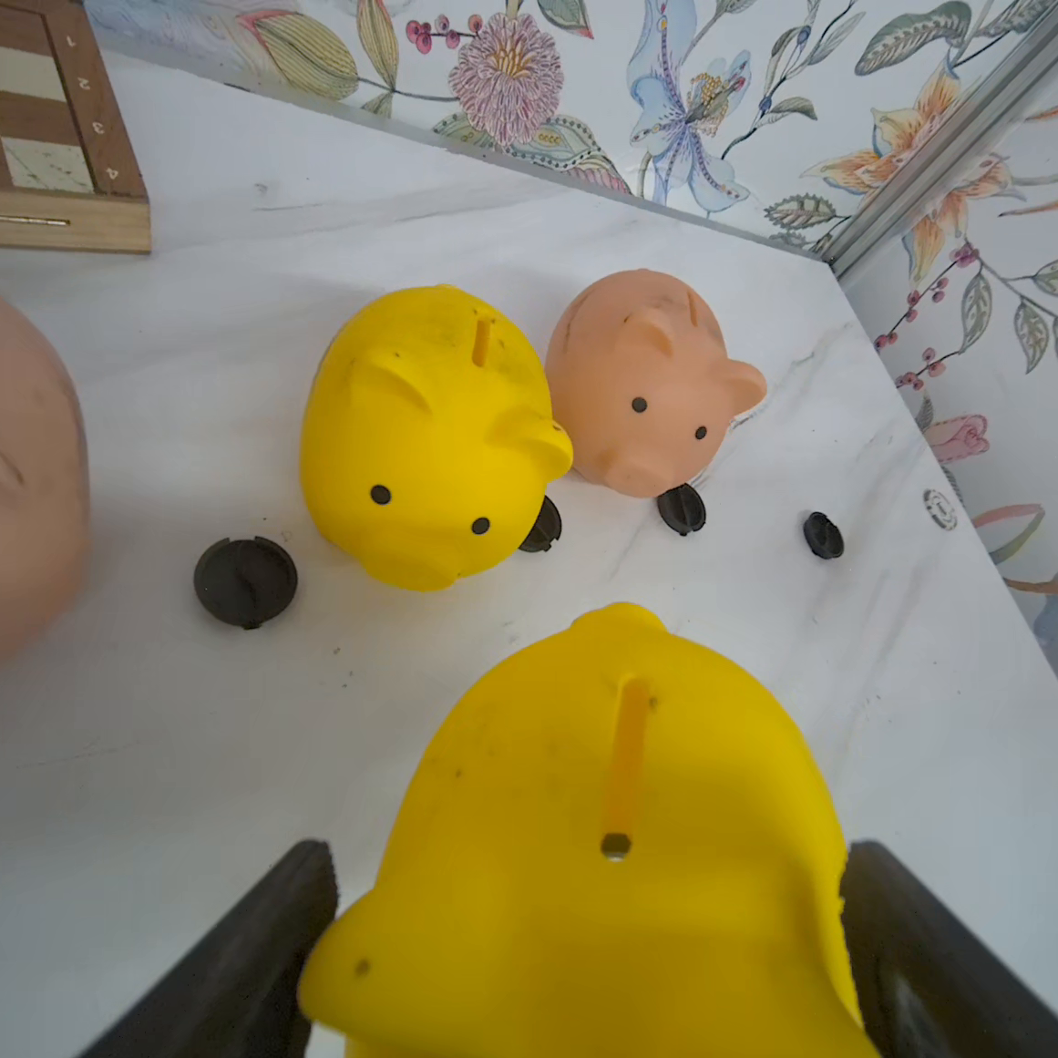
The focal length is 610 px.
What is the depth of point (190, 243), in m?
0.300
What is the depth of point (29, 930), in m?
0.176
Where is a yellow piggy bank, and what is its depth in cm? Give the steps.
Pixel: (432, 438)
Edge pixels: (356, 558), (504, 317)
Apparent size = sqrt((504 - 356)^2 + (558 - 317)^2) = 283 px
Physical size: about 10.4 cm
Depth = focal length * physical size / apparent size = 610 * 10.4 / 283 = 22.4 cm
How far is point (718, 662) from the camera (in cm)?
11.6
